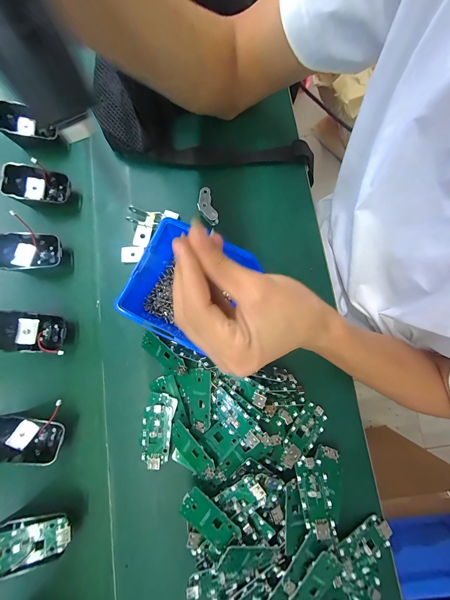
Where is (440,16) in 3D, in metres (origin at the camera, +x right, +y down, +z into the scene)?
(0.131, -0.172, 0.137)

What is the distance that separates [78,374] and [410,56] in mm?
416

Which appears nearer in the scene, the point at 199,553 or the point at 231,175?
the point at 199,553

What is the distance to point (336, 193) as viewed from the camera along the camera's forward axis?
28.7 centimetres

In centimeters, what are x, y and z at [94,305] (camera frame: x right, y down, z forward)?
(-16.6, 0.7, 28.9)

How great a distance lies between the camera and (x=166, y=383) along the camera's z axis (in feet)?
0.85

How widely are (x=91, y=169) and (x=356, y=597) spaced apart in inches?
21.83

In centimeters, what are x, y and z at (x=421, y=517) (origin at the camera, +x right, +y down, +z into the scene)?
(43.2, 47.8, 50.0)

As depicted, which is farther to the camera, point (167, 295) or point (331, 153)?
point (331, 153)

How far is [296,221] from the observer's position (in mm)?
317

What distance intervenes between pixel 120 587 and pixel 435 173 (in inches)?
18.69

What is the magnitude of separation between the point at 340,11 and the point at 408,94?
3.36 inches

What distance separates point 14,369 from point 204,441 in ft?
0.79

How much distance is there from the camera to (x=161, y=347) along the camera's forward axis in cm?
25.4

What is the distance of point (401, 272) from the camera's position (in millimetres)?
235

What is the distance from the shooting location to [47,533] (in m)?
0.22

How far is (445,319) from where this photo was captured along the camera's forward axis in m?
0.20

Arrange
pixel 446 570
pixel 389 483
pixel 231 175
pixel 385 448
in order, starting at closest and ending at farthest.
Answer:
pixel 231 175, pixel 446 570, pixel 389 483, pixel 385 448

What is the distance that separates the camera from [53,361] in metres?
0.27

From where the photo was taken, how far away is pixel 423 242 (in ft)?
0.66

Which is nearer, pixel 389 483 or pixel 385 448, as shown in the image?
pixel 389 483

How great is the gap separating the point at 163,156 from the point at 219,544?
0.44 meters

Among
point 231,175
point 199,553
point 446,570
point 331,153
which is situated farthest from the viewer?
point 331,153
